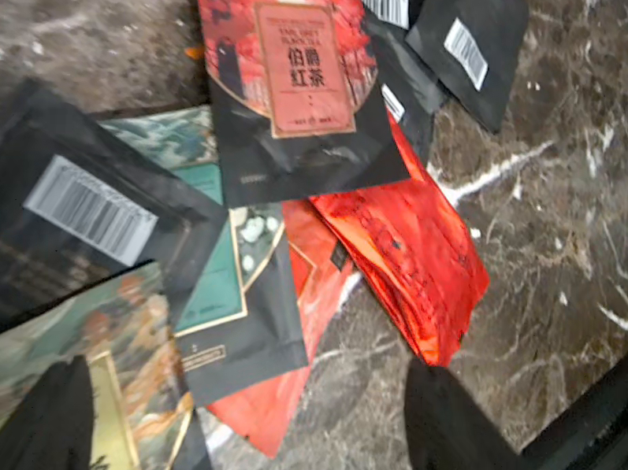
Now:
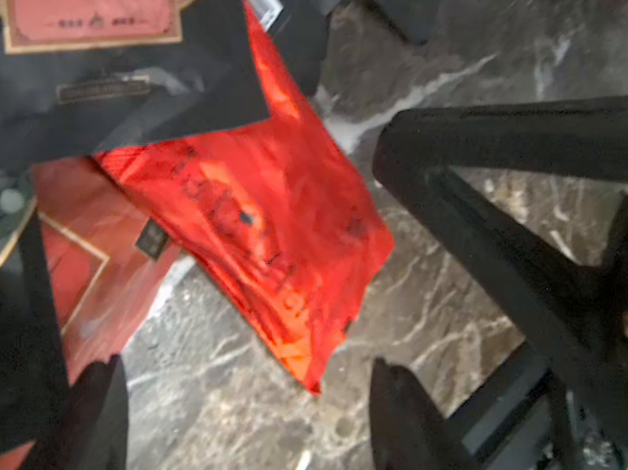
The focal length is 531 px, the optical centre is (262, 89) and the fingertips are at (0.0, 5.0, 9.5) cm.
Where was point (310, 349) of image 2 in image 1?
[437, 347]
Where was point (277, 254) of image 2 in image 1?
[416, 271]
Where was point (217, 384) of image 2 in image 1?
[378, 366]
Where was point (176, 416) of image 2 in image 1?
[354, 384]
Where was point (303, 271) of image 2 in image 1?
[432, 285]
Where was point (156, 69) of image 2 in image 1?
[343, 148]
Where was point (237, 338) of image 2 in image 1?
[388, 335]
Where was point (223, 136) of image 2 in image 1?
[379, 190]
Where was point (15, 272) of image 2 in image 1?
[280, 265]
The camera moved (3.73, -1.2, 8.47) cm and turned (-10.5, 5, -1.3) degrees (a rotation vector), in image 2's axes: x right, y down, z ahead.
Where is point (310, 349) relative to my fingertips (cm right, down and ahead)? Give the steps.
Same point in image 1: (437, 347)
Lens distortion: small
With the camera's turn undone = (437, 347) rotated by (10.5, -5, 1.3) degrees = (373, 234)
Parallax in y = 234 − 349 = -115 px
Pixels from centre = 234 − 89 = 145 px
Depth = (focal length × move down − pixels from centre × move ahead) / parallax = (531 × (-1.2) − 145 × 8.47) / (-115) = (-637.2 − 1228.15) / (-115) = -1865.35 / (-115) = 16.2 cm
Right of the camera ≈ 1.5 cm
Down from the camera ≈ 7.5 cm
From the fingertips = (right, down, depth) − fingertips = (1.5, 7.5, 16.2) − (0.0, 5.0, 9.5) = (1.5, 2.5, 6.7) cm
Would the fingertips close on that exact spot? no
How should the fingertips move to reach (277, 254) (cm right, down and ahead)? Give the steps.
Same point in image 1: (416, 271)
Lens distortion: small, but non-square pixels can throw off triangulation
Depth by eye ≈ 14.0 cm
Right of the camera ≈ 0.4 cm
Down from the camera ≈ 4.1 cm
From the fingertips = (right, down, depth) − fingertips = (0.4, 4.1, 14.0) − (0.0, 5.0, 9.5) = (0.4, -0.9, 4.5) cm
Would the fingertips close on that exact spot? no
